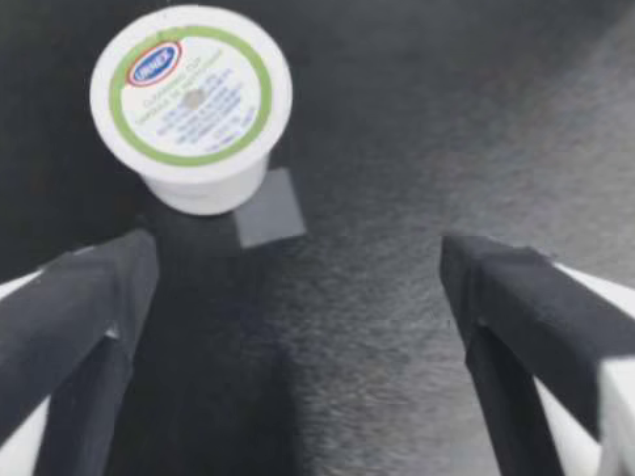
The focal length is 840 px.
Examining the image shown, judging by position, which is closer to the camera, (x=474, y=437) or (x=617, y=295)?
(x=617, y=295)

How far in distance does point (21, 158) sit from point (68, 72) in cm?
3.0

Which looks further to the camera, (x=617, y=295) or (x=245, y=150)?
(x=245, y=150)

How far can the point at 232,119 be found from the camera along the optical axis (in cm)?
19.7

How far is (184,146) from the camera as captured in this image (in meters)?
0.193

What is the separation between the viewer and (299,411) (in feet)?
0.725

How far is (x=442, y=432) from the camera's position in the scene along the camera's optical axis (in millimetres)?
221

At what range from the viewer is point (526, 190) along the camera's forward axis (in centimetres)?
24.4

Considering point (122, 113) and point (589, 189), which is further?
point (589, 189)

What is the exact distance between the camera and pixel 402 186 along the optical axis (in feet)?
0.796

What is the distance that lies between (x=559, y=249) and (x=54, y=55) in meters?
0.160

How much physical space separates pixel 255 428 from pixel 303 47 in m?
0.115

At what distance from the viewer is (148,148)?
19.2 cm

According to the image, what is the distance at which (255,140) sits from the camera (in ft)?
0.637

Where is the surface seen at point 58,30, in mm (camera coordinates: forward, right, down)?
(253, -79, -64)

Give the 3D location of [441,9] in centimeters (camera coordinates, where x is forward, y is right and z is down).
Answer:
(26.4, 3.9, -7.2)

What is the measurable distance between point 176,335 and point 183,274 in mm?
17
